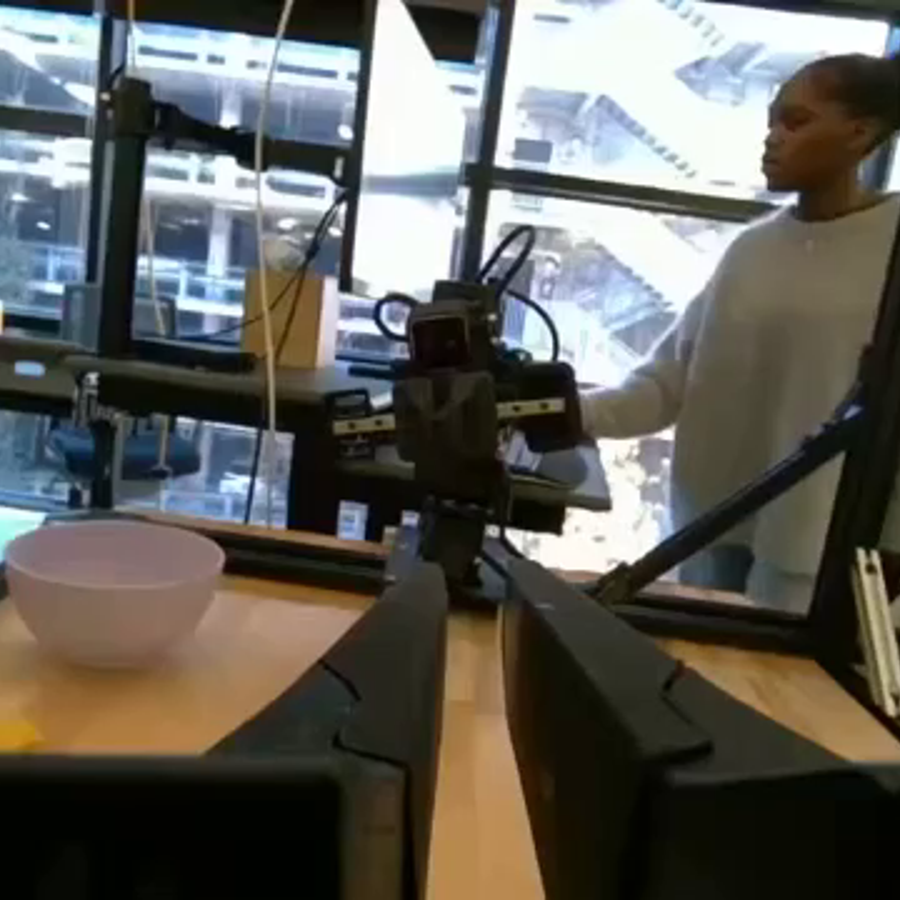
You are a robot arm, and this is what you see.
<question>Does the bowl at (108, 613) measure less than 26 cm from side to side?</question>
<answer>yes</answer>
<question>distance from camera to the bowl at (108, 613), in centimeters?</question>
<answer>53.5 cm</answer>
